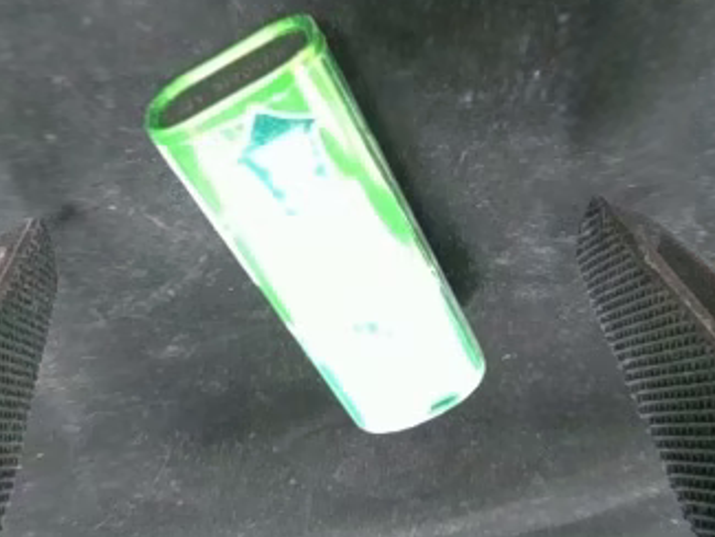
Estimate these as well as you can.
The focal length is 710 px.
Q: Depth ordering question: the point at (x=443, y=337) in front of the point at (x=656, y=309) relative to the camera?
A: no
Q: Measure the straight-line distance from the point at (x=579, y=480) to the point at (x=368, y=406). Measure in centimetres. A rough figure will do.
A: 9 centimeters
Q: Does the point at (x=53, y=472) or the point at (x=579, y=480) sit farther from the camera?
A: the point at (x=579, y=480)
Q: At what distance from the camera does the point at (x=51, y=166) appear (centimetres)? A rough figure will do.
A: 11 centimeters
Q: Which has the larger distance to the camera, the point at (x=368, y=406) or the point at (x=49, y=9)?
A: the point at (x=368, y=406)
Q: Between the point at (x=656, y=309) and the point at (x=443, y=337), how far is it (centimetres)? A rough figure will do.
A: 4 centimeters
